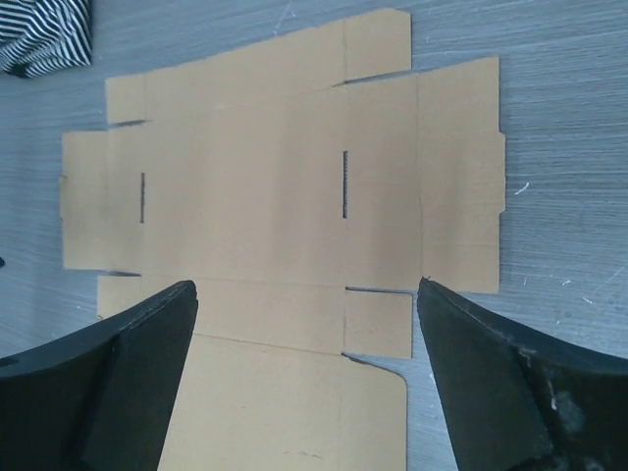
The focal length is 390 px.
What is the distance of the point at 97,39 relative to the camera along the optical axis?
1.640ft

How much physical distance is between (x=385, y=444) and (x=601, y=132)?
28.7 centimetres

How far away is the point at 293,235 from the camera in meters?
0.364

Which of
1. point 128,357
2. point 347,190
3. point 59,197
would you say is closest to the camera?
point 128,357

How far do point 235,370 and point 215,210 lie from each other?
0.166 metres

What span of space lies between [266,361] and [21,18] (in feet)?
1.840

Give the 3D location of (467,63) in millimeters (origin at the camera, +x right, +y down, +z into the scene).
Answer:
(125, -139, 300)

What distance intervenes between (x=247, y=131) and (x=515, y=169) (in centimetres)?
24.7

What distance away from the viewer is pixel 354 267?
0.337 meters

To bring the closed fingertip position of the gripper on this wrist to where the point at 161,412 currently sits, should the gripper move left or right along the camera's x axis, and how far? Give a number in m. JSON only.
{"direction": "left", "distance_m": 0.042}

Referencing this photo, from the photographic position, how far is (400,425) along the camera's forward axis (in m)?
0.316

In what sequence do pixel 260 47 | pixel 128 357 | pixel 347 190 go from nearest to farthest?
pixel 128 357 → pixel 347 190 → pixel 260 47

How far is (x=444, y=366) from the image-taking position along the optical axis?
0.120m

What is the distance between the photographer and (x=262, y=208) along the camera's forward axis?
381 millimetres

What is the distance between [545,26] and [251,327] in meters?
0.349

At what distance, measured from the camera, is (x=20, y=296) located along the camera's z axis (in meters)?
0.567

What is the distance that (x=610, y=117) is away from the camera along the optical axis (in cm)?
25.9

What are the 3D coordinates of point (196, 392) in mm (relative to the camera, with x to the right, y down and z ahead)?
(-120, 164, 412)

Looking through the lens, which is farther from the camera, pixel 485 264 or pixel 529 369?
pixel 485 264

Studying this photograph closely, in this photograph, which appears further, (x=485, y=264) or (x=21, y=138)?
(x=21, y=138)

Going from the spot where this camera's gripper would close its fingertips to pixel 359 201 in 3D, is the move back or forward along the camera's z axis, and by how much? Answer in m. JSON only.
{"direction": "forward", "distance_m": 0.187}

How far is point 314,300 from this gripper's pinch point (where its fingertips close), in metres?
0.207

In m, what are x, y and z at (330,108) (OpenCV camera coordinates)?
(0.020, -0.120, 0.351)

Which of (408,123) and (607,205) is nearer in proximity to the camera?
(607,205)

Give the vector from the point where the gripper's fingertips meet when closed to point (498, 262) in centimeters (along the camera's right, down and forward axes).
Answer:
(14.5, -0.1, 13.7)

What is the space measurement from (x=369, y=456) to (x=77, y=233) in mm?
449

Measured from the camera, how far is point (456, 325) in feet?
0.357
